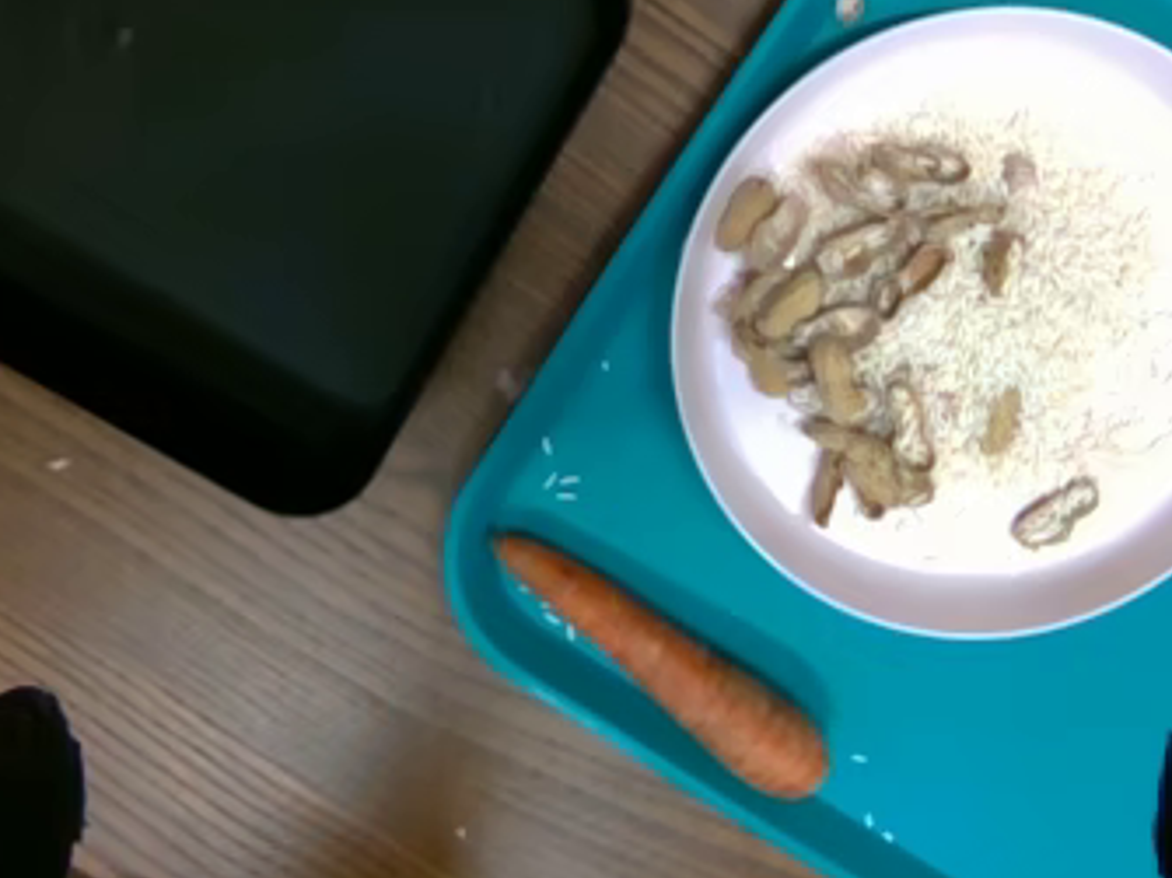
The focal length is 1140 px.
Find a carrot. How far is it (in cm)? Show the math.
Position in the image: (746, 722)
Opposite edges: (510, 536), (818, 783)
Apparent span = √((818 - 510)² + (783 - 536)²) = 395 px
Real span ≈ 12.4 cm
Distance from the camera = focal length · real span / apparent span = 1140 · 12.4 / 395 = 35.8 cm
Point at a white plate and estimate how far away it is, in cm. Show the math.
Position in the image: (1019, 57)
Opposite edges: (991, 8), (991, 634)
Apparent span = 634 - 8 = 626 px
Real span ≈ 18.8 cm
Distance from the camera = focal length · real span / apparent span = 1140 · 18.8 / 626 = 34.2 cm
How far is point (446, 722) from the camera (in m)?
0.378
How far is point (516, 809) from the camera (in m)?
0.384
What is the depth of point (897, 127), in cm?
33.5
